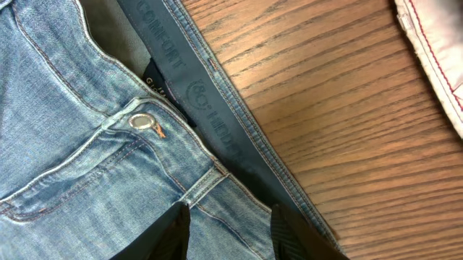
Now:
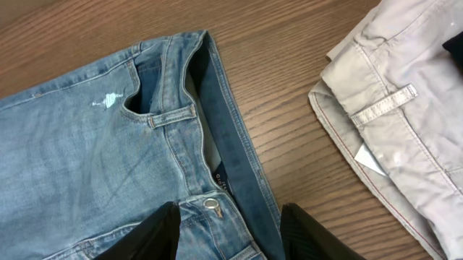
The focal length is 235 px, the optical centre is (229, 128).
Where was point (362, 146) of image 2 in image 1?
out of view
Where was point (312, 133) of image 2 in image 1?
[379, 47]
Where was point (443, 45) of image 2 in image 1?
out of view
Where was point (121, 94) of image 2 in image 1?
out of view
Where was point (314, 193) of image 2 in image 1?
[367, 143]
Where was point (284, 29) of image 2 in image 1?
out of view
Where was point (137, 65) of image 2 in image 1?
out of view
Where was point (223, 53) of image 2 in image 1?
out of view
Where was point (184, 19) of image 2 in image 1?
out of view
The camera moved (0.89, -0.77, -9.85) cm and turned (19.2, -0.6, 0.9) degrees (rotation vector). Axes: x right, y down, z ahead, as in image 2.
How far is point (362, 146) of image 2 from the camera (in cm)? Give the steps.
Match in image 1: out of view, so can't triangulate
Depth ~ 23.1 cm
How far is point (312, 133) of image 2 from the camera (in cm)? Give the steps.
Match in image 1: (379, 47)
Lens distortion: small
With the camera's turn undone = (379, 47) rotated by (-19.2, 0.6, -0.9) degrees = (373, 126)
Parallax in x = 373 - 312 = 61 px
Pixels from centre = 373 - 229 = 144 px
Depth = (focal length * move right - pixels from centre * move ahead) / parallax = (235 * 0.89 - 144 * (-9.85)) / 61 = (209.15 - (-1418.4)) / 61 = 1627.55 / 61 = 26.7 cm
